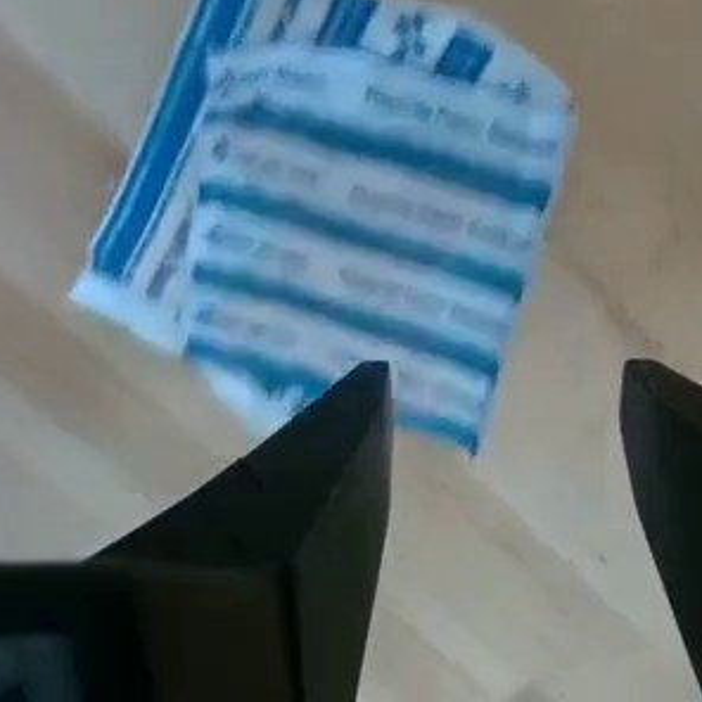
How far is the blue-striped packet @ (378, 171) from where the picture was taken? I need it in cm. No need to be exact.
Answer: About 12 centimetres from the camera.
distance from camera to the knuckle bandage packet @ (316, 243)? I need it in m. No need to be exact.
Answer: That's 0.13 metres.
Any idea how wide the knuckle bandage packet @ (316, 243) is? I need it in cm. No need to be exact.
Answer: Probably around 7 centimetres.
